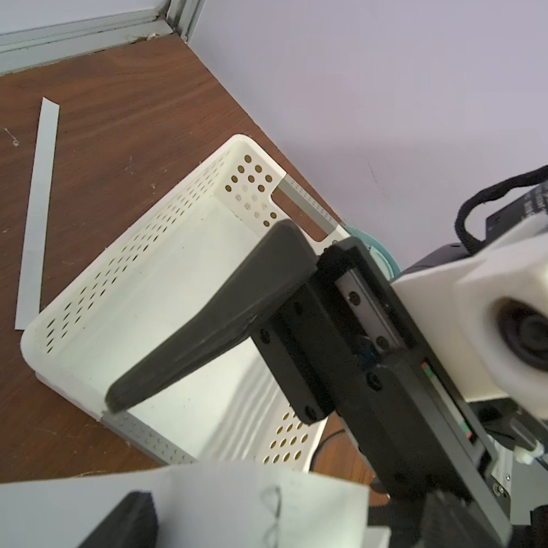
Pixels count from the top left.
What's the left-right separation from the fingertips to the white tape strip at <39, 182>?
Left 23.0 centimeters.
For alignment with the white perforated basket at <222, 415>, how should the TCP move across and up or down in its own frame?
Left 6.4 centimeters, then down 17.6 centimeters.
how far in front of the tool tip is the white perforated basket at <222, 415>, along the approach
19.8 centimeters.
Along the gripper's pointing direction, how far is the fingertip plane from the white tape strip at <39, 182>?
28.0 centimeters.
